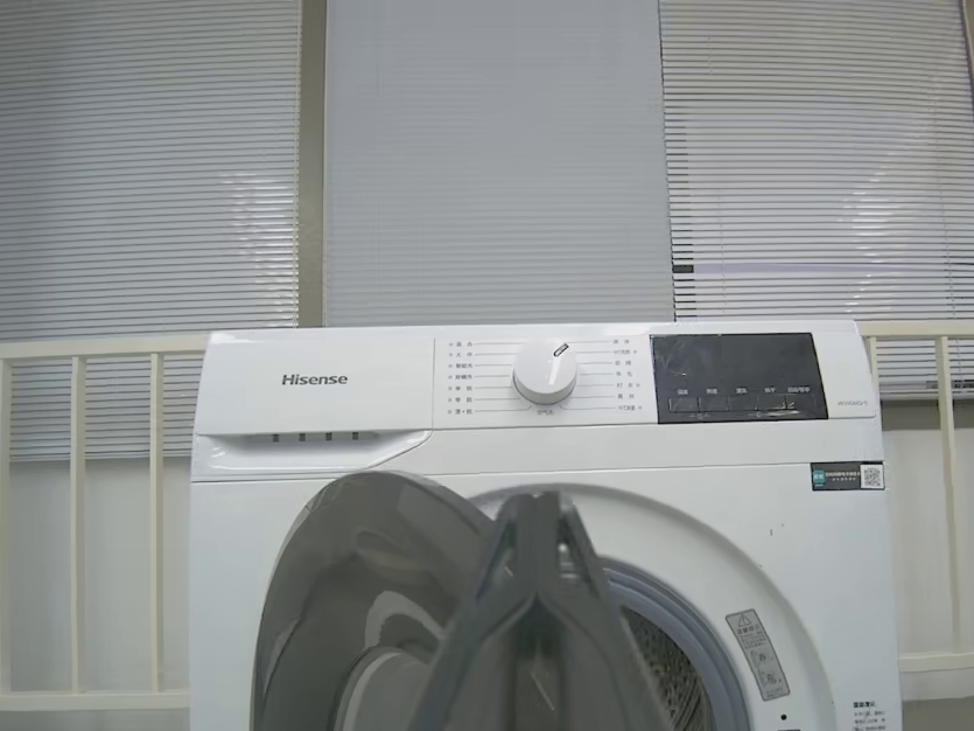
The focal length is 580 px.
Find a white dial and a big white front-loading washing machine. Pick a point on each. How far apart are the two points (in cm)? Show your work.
White dial: pixel (546, 366), depth: about 50.5 cm
Big white front-loading washing machine: pixel (696, 424), depth: about 51.6 cm
Difference in the image plane: about 14.3 cm
Depth difference = 51.6 - 50.5 = 1.1 cm
Straight-line distance = sqrt(difference in the image plane^2 + depth difference^2) = sqrt(14.3^2 + 1.1^2) = 14.3 cm
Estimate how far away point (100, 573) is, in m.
1.234
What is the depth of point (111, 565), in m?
1.237
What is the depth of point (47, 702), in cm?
117.0
